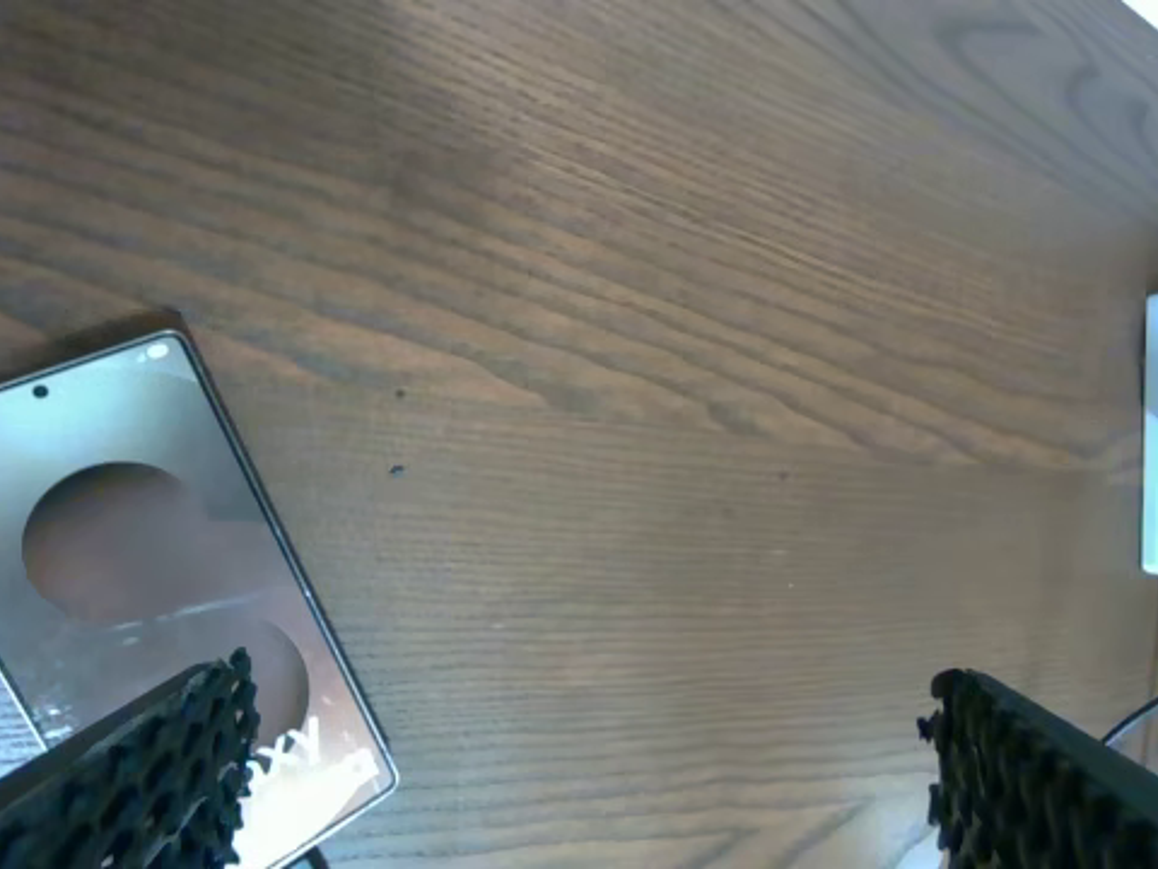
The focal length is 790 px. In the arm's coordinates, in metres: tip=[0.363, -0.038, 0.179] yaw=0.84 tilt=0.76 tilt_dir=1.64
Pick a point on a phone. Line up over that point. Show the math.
Phone: pixel (71, 479)
Going straight down, the gripper lands at: (291, 573)
Error right in the image ≈ -0.058 m
Error up in the image ≈ 0.029 m
Image right, in the arm's axes = (cos(yaw), sin(yaw)) = (cos(0.84), sin(0.84)) = (0.667, 0.745)
Image up, in the arm's axes = (-sin(yaw), cos(yaw)) = (-0.745, 0.667)
Move = error right * image right + error up * image up = -0.058 * (0.667, 0.745) + 0.029 * (-0.745, 0.667) = (-0.060, -0.024) m
Goal = tip + move = (0.363, -0.038) + (-0.060, -0.024) = (0.303, -0.062) m
Distance to move = sqrt((-0.060)^2 + (-0.024)^2) = 0.065 m
Already lined up (within 0.02 m)? 0.065 >= 0.02, so no
